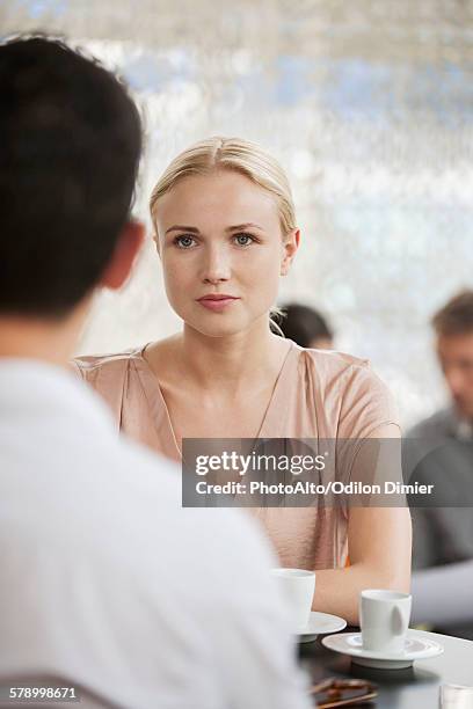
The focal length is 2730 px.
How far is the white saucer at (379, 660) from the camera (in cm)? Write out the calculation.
Opposite edges: (326, 648), (443, 647)
Real size ~ 11.3 cm
Size in pixels = sqrt((443 - 326)**2 + (648 - 647)**2) = 117 px
Distance = focal length * real size / size in pixels = 2730 * 11.3 / 117 = 263.7 cm
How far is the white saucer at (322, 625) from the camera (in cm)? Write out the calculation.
Opposite edges: (298, 638), (346, 621)
Real size ~ 5.1 cm
Size in pixels = sqrt((346 - 298)**2 + (638 - 621)**2) = 51 px
Distance = focal length * real size / size in pixels = 2730 * 5.1 / 51 = 273.0 cm
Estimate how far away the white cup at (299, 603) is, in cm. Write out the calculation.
Opposite edges: (279, 568), (304, 632)
Real size ~ 6.9 cm
Size in pixels = sqrt((304 - 279)**2 + (632 - 568)**2) = 69 px
Distance = focal length * real size / size in pixels = 2730 * 6.9 / 69 = 273.0 cm
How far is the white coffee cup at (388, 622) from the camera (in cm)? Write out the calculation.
Opposite edges: (383, 590), (383, 654)
Real size ~ 6.3 cm
Size in pixels = 654 - 590 = 64 px
Distance = focal length * real size / size in pixels = 2730 * 6.3 / 64 = 268.7 cm
